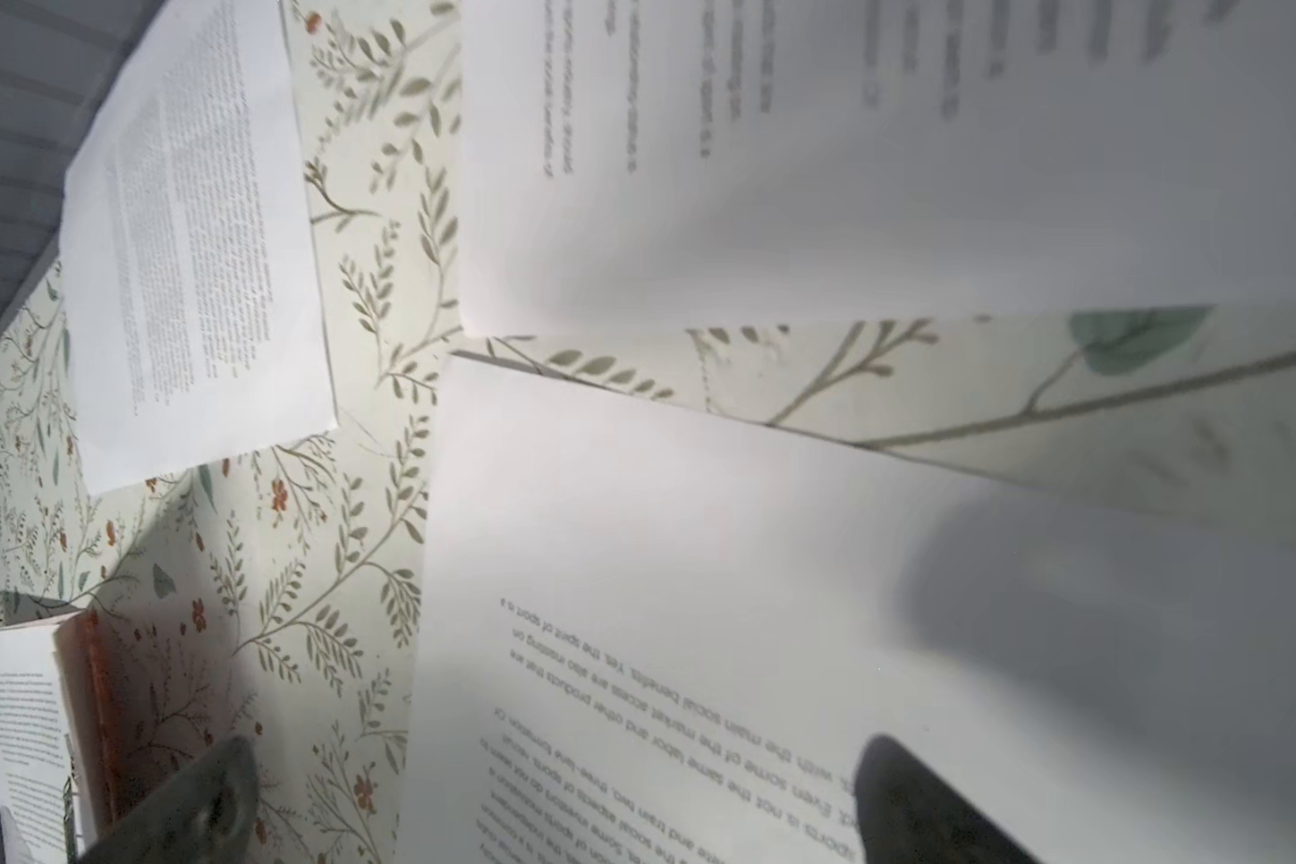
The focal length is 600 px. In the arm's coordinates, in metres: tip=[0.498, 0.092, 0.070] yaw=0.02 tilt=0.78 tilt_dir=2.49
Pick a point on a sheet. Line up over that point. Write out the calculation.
Sheet: pixel (711, 596)
Going straight down, the gripper lands at: (702, 660)
Offset right in the picture ~ 0.002 m
Offset up in the picture ~ 0.014 m
Picture right, in the arm's axes = (cos(yaw), sin(yaw)) = (cos(0.02), sin(0.02)) = (1.000, 0.020)
Picture up, in the arm's axes = (-sin(yaw), cos(yaw)) = (-0.020, 1.000)
Move = offset right * picture right + offset up * picture up = 0.002 * (1.000, 0.020) + 0.014 * (-0.020, 1.000) = (0.002, 0.014) m
Target = tip + move = (0.498, 0.092) + (0.002, 0.014) = (0.500, 0.106) m
Length of the move = sqrt(0.002**2 + 0.014**2) = 0.014 m
Lined up before the move (within 0.02 m)? 0.014 < 0.02, so yes
